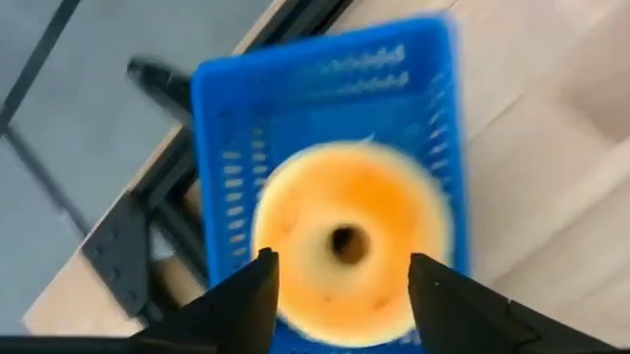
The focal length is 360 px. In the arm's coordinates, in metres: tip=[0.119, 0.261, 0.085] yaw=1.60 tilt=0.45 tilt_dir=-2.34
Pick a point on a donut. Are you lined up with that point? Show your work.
Donut: at (351, 212)
Where the gripper would land: (363, 250)
Offset right in the image ≈ -0.004 m
Offset up in the image ≈ 0.015 m
Image right, in the arm's axes = (cos(yaw), sin(yaw)) = (cos(1.60), sin(1.60)) = (-0.029, 1.000)
Image up, in the arm's axes = (-sin(yaw), cos(yaw)) = (-1.000, -0.029)
Move = offset right × image right + offset up × image up = -0.004 × (-0.029, 1.000) + 0.015 × (-1.000, -0.029) = (-0.015, -0.004) m
Target = tip + move = (0.119, 0.261) + (-0.015, -0.004) = (0.104, 0.257) m
Distance to move = √((-0.015)² + (-0.004)²) = 0.016 m
Lined up (within 0.02 m)? 0.016 < 0.02, so yes
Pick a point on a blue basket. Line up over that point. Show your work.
Blue basket: at (356, 85)
Where the gripper would land: (363, 250)
Offset right in the image ≈ -0.010 m
Offset up in the image ≈ 0.076 m
Image right, in the arm's axes = (cos(yaw), sin(yaw)) = (cos(1.60), sin(1.60)) = (-0.029, 1.000)
Image up, in the arm's axes = (-sin(yaw), cos(yaw)) = (-1.000, -0.029)
Move = offset right × image right + offset up × image up = -0.010 × (-0.029, 1.000) + 0.076 × (-1.000, -0.029) = (-0.076, -0.012) m
Target = tip + move = (0.119, 0.261) + (-0.076, -0.012) = (0.043, 0.249) m
Distance to move = √((-0.076)² + (-0.012)²) = 0.077 m
Lined up before the move (within 0.02 m)? 0.077 ≥ 0.02, so no
